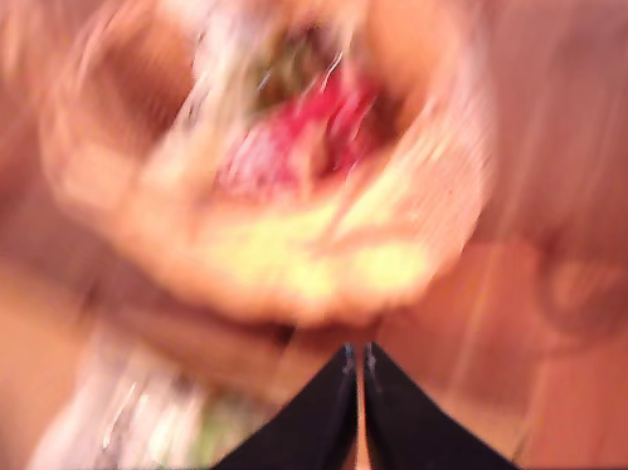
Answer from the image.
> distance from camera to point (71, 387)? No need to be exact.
Looks like 27 centimeters.
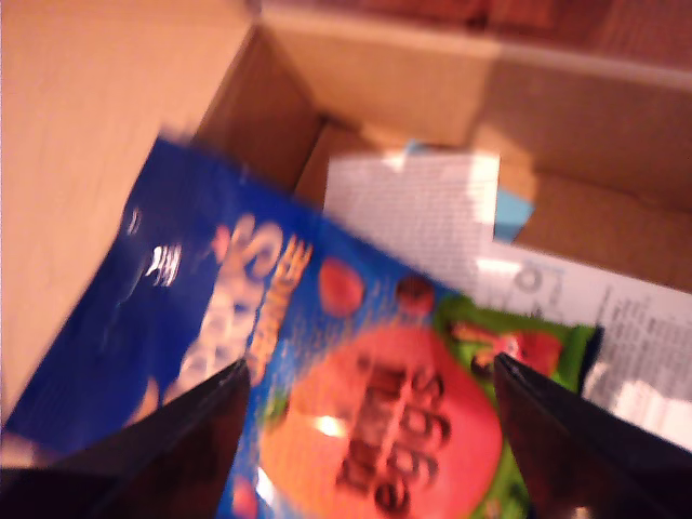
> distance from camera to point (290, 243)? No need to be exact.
Looks like 15 centimeters.
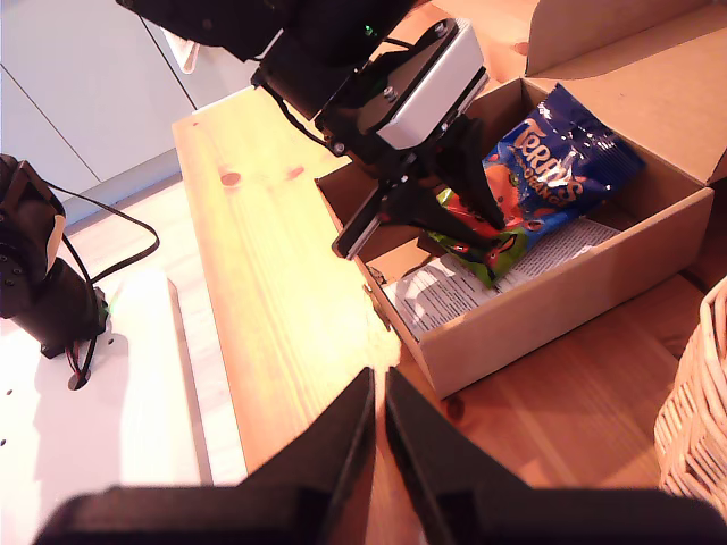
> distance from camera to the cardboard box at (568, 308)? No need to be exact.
Looks like 33 centimeters.
